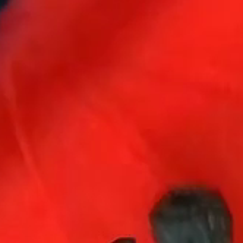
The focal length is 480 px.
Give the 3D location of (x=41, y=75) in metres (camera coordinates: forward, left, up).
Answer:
(0.155, 0.024, 0.014)

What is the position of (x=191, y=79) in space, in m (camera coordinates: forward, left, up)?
(0.146, -0.022, 0.013)

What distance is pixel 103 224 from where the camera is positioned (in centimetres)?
14.7

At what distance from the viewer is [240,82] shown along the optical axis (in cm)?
14.3

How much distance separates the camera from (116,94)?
0.492 feet

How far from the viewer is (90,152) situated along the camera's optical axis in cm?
15.0

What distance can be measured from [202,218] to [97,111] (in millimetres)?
46

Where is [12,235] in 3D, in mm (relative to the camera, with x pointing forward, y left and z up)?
(152, 34, -36)

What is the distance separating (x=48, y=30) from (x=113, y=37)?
2.0 cm

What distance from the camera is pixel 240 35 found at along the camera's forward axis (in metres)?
0.145

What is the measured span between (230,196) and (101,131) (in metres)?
0.045

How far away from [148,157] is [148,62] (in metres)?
0.029

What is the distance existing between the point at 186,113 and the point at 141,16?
3.3 cm

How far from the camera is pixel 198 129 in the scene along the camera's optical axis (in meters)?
0.144

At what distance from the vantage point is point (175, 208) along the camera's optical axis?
0.138 meters

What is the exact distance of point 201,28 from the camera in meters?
0.147

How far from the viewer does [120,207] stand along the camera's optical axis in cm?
14.7
